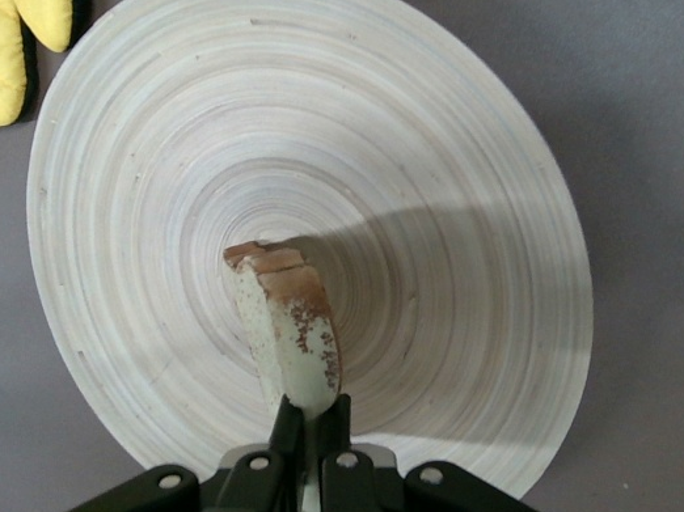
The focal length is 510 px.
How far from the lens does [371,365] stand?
0.895 ft

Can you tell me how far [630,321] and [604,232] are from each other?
0.142 feet

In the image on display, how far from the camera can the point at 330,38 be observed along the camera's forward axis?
206 mm

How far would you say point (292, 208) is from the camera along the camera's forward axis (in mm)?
260

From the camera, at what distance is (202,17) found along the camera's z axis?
221 mm

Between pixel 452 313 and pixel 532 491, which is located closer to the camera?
pixel 452 313

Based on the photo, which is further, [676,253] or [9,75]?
[9,75]

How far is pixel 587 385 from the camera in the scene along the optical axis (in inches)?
9.59

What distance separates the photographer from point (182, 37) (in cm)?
22.9

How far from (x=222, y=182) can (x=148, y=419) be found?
161 mm

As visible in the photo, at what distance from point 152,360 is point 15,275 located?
152 millimetres

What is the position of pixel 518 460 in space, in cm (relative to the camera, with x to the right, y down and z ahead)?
(7.8, 9.1, 22.6)

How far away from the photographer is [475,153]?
0.652ft

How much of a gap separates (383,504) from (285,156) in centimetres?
17.8

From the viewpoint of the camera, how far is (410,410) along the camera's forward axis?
0.261 meters

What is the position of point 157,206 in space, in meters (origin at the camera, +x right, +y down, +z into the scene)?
(-0.103, -0.028, 0.284)

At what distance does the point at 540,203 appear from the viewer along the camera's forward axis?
0.190m

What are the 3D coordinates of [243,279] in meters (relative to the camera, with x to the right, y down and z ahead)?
(-0.037, 0.009, 0.190)

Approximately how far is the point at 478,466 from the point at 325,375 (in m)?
0.131

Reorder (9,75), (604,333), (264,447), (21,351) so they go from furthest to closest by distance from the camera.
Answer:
(21,351) → (9,75) → (604,333) → (264,447)

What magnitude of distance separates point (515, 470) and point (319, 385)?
129 millimetres

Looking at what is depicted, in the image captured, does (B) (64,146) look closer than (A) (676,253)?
No

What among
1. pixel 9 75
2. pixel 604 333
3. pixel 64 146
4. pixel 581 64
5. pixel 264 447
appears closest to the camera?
pixel 264 447
